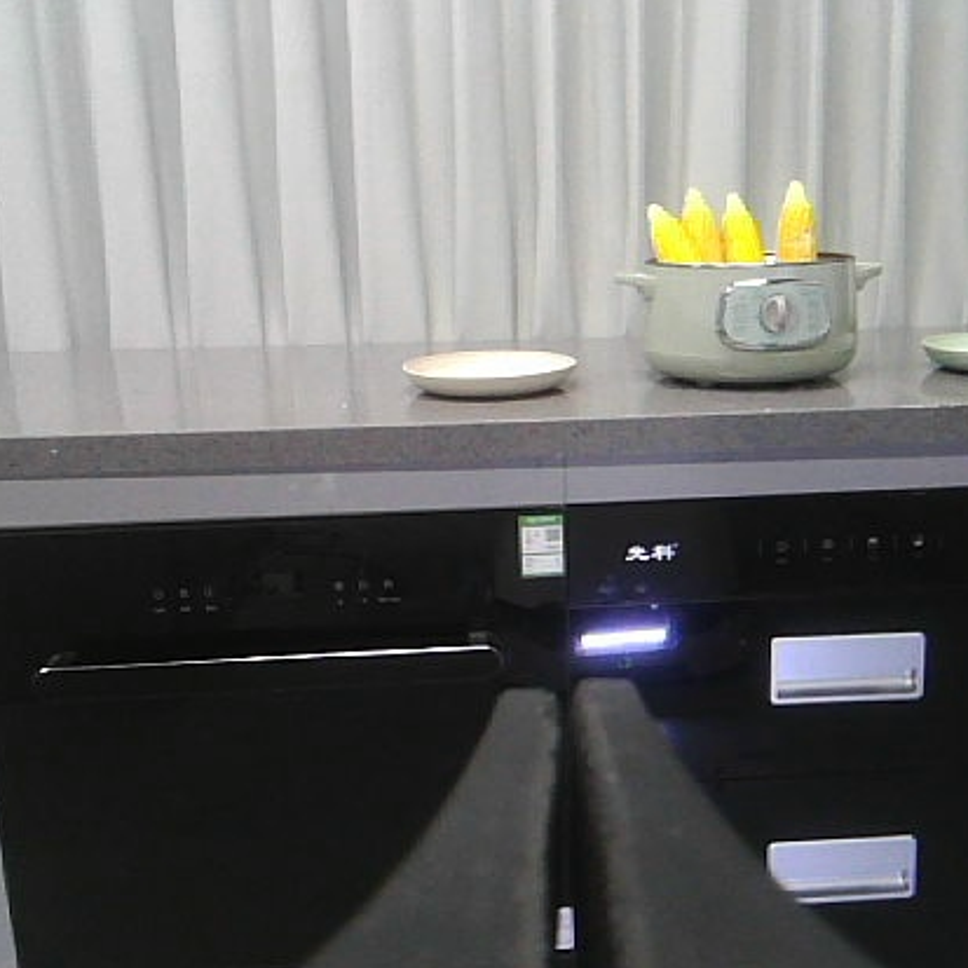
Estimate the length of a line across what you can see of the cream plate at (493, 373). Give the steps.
Real size ≈ 17.2 cm
Opposite edges: (406, 373), (568, 373)
Size in pixels = 568 − 406 = 162 px
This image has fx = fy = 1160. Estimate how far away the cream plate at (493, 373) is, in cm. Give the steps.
Distance from the camera = focal length × real size ÷ size in pixels = 1160 × 17.2 ÷ 162 = 123.2 cm
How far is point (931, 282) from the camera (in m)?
1.751
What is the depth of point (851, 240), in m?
1.730
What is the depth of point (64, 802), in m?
1.154
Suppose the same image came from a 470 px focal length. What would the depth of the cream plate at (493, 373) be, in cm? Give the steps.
Distance from the camera = focal length × real size ÷ size in pixels = 470 × 17.2 ÷ 162 = 49.9 cm
